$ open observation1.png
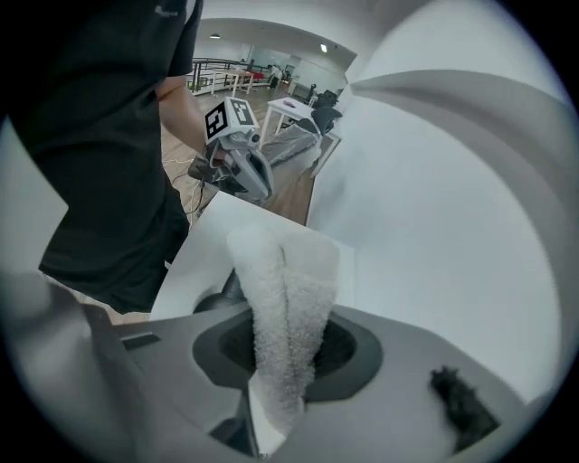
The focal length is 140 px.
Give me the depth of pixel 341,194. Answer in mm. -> 961
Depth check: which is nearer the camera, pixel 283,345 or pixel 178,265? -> pixel 283,345
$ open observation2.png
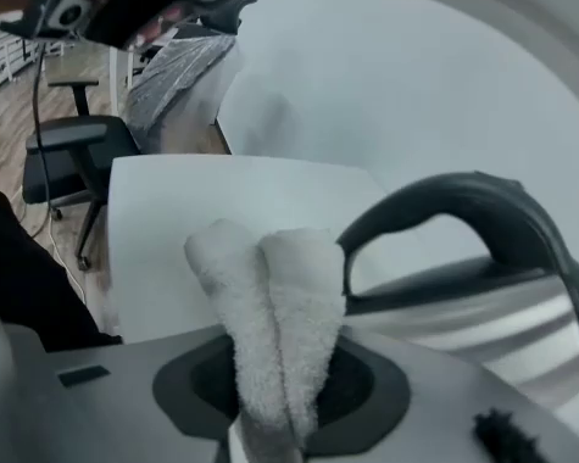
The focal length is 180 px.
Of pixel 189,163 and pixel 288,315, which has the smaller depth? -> pixel 288,315
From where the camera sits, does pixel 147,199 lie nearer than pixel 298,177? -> Yep.
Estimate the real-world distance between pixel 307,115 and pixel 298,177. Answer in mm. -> 543
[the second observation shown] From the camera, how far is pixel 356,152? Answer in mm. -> 580
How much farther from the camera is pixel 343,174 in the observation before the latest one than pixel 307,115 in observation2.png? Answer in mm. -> 341
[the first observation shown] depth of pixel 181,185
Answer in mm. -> 1234
